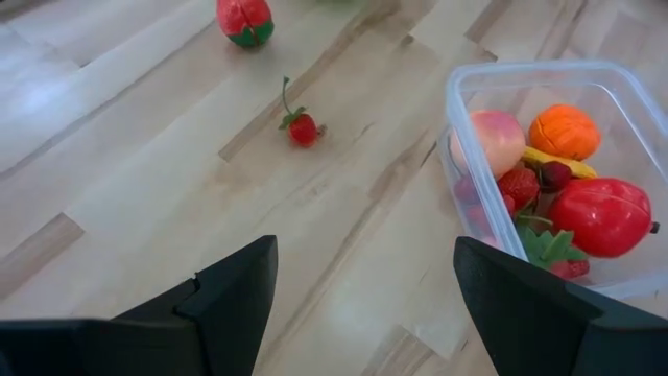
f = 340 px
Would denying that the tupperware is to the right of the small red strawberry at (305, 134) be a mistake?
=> Yes.
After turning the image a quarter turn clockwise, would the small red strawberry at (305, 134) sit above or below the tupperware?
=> Above.
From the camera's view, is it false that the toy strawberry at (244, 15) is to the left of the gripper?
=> No.
